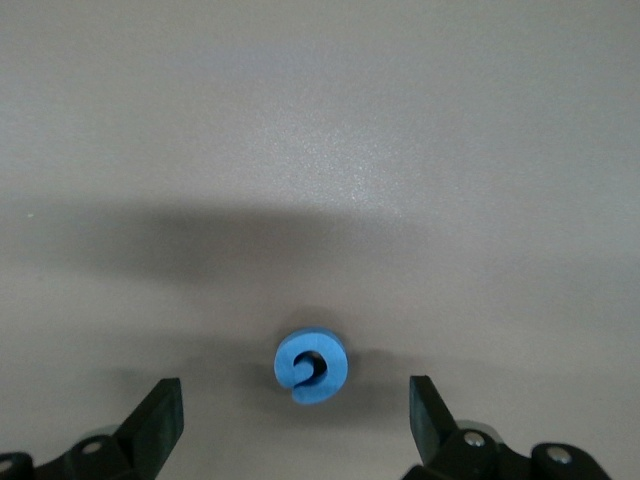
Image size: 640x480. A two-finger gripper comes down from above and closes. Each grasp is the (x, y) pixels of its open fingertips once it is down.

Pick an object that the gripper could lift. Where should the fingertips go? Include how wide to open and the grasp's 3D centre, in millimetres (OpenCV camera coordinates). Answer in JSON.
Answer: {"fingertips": [[249, 365], [368, 357]], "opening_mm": 53, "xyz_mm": [-6, 53, 171]}

